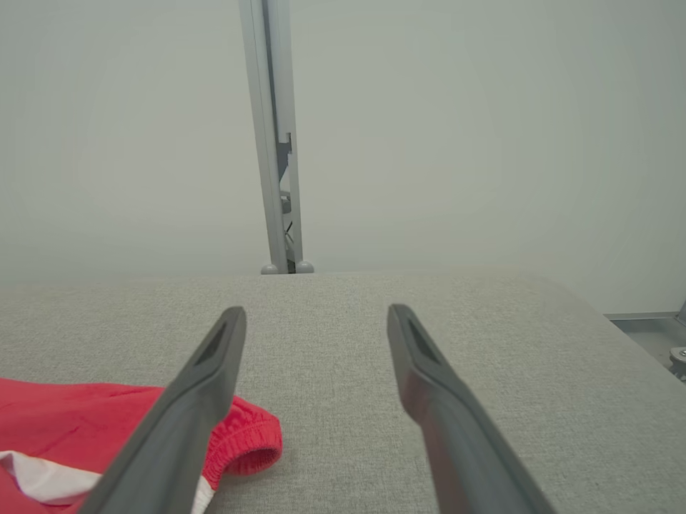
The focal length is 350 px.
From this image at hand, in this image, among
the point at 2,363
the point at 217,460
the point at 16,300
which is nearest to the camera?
the point at 217,460

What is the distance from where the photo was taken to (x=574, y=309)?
40.7 centimetres

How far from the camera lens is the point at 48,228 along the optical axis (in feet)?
2.195

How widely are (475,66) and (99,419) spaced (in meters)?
0.703

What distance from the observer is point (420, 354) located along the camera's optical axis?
85 millimetres

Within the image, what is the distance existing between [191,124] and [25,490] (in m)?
0.598

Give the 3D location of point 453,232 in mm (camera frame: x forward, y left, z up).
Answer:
(760, -226, 49)

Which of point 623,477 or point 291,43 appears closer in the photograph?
point 623,477

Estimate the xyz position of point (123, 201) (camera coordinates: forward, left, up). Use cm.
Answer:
(66.5, 43.0, 11.0)

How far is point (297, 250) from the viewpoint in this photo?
760 millimetres

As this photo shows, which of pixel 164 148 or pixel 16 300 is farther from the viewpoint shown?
pixel 164 148

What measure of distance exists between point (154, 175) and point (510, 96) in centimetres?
65.6

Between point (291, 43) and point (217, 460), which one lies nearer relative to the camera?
point (217, 460)

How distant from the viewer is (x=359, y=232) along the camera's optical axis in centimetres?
74.8

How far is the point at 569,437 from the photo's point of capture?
0.799 ft

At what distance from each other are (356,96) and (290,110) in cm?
11.8

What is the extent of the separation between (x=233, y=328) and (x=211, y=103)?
2.059 feet

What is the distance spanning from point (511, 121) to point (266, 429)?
0.681m

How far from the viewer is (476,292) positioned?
1.393ft

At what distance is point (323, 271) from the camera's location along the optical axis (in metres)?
0.787

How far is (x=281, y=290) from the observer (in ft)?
1.374

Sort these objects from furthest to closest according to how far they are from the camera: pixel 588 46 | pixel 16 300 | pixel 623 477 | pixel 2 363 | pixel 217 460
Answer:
pixel 588 46
pixel 16 300
pixel 2 363
pixel 623 477
pixel 217 460

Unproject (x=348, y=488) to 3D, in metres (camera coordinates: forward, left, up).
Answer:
(0.201, -0.003, -0.139)
